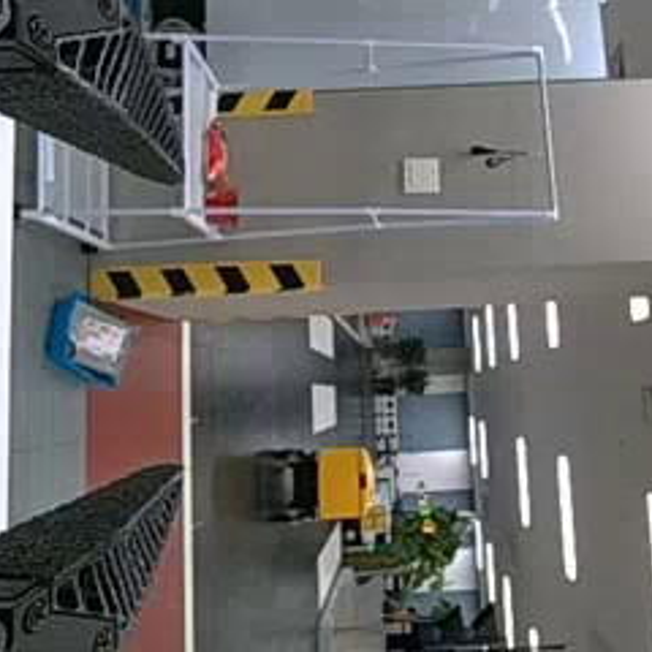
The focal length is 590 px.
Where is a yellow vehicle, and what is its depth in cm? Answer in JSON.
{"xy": [321, 482], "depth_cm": 460.5}
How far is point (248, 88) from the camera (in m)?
2.14
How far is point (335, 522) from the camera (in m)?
7.86
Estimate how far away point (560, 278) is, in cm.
223.1
